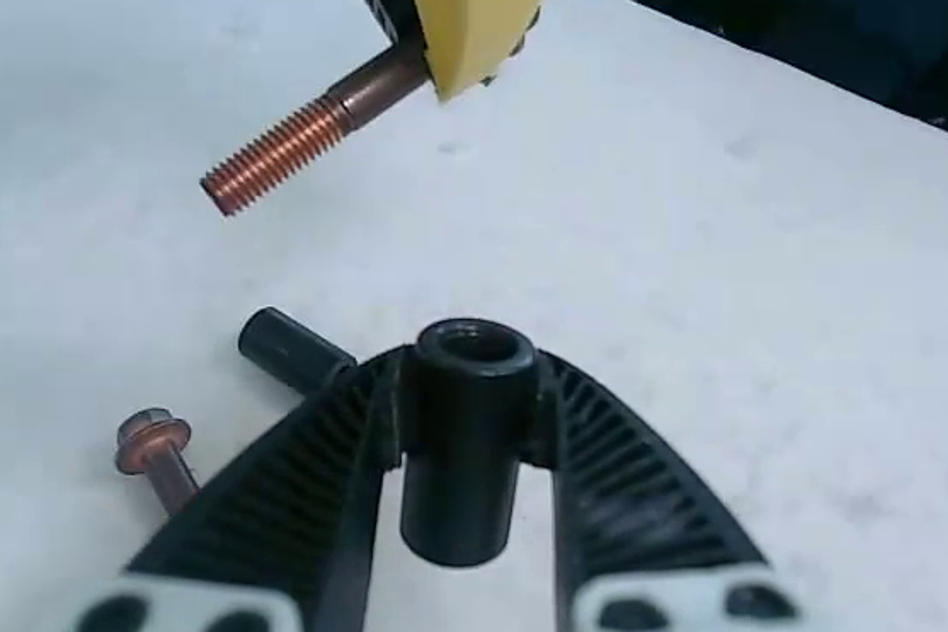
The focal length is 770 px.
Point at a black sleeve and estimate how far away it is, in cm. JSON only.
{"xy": [463, 464], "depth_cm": 12.8}
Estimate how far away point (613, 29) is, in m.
0.432
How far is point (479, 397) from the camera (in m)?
0.122
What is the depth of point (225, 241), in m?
0.277
